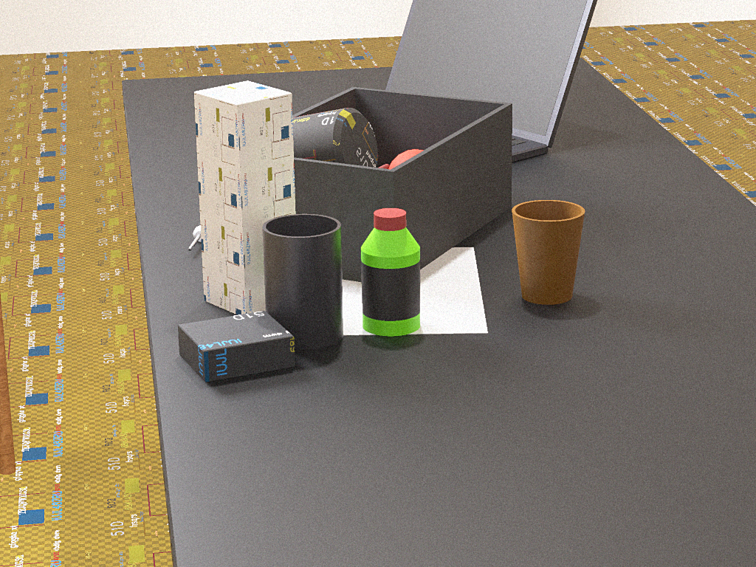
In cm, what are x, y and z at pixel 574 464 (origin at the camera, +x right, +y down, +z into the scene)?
(15.5, 14.3, 148.4)

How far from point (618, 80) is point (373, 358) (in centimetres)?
419.7

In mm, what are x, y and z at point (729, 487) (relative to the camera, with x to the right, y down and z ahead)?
(268, 156, 1441)

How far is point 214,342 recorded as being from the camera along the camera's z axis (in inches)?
65.48

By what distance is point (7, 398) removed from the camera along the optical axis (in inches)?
122.86

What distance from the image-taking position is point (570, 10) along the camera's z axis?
2351mm

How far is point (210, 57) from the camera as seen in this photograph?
6.157m

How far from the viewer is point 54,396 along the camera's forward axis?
11.404 ft

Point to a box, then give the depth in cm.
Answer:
[235, 346], 165.6 cm

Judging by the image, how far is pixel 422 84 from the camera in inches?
99.06

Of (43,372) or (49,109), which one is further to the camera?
(49,109)

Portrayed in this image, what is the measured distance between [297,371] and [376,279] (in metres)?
0.125

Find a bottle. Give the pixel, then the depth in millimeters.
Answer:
[390,277], 1735 millimeters

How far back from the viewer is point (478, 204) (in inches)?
80.62

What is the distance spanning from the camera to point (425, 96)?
7.000ft

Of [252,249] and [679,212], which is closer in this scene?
[252,249]

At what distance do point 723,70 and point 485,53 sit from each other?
357.9 centimetres

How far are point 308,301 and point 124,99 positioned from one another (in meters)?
1.024

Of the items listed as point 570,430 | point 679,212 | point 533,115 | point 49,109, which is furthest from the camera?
point 49,109
